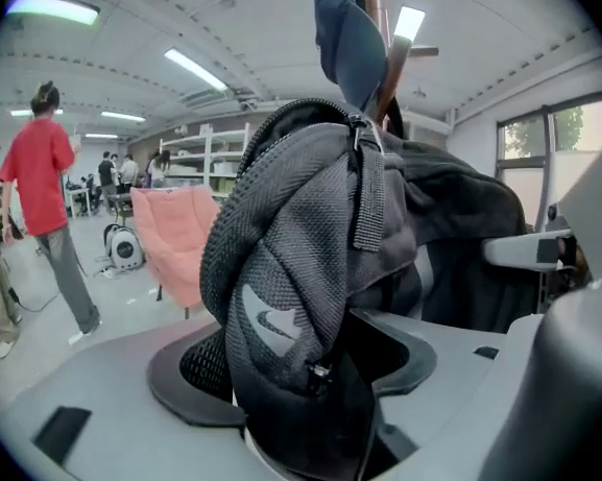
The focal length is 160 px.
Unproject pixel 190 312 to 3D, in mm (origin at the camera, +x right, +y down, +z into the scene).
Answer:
(-740, 496, 881)

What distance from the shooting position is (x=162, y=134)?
2.850 meters

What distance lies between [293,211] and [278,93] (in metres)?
3.946

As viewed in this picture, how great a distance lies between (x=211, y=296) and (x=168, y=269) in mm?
995

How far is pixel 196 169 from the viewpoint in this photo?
294.3 centimetres

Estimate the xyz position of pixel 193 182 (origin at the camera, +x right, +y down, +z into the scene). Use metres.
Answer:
(-2.429, -1.316, 2.999)

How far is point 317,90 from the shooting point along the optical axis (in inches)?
91.82

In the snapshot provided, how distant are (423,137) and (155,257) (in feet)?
14.077

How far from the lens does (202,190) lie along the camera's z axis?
1.208 meters

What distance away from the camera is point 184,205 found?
105.3 centimetres

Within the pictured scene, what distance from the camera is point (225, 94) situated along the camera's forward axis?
2.184 meters

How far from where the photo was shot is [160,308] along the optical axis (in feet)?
3.096

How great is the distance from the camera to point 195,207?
1131mm

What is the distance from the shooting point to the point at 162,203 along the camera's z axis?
2.974ft

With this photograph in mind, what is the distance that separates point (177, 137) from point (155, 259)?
4055 millimetres

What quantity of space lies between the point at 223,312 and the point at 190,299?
1.043 m

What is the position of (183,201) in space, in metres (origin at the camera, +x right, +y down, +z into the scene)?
(-0.937, -0.303, 1.051)
